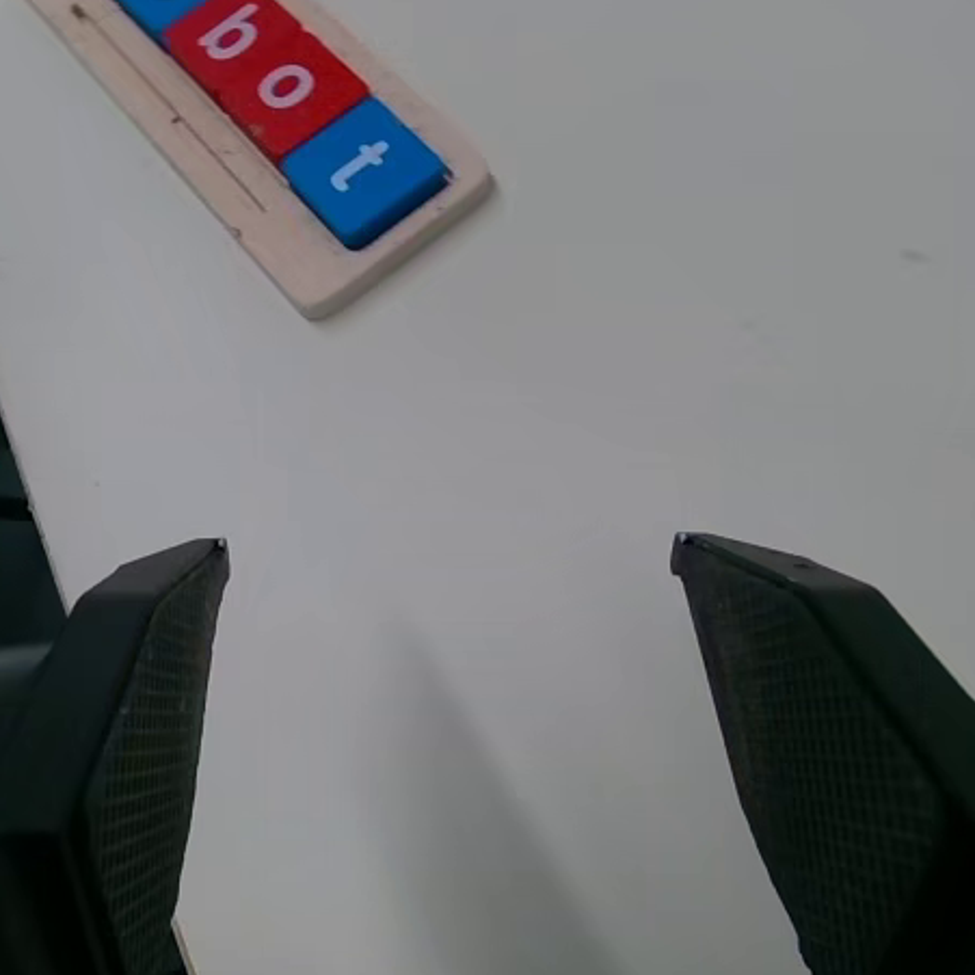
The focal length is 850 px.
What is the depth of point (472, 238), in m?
0.21
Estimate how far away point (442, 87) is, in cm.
22.4
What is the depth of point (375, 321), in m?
0.21
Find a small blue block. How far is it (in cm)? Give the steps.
Position in the image: (366, 171)
Edge pixels: (314, 210), (414, 134)
Size in the image = √((414 - 314)² + (210 - 134)²) = 126 px
Actual size ≈ 3.2 cm
Depth = focal length × actual size / size in the image = 850 × 3.2 / 126 = 21.6 cm
